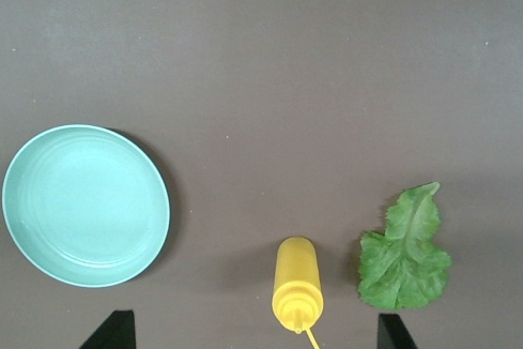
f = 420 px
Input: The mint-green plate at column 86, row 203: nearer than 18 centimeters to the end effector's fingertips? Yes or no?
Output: no
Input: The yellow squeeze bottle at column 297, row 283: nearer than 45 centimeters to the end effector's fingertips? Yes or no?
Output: yes
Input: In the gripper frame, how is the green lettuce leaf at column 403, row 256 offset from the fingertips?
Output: right by 15.6 centimeters, down by 8.2 centimeters, forward by 33.1 centimeters
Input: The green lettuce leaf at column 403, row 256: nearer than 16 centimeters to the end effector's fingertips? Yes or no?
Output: no
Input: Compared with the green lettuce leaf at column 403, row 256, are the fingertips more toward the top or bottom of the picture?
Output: bottom
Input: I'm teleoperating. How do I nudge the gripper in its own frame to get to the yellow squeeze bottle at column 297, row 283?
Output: right by 2.3 centimeters, down by 6.8 centimeters, forward by 21.3 centimeters
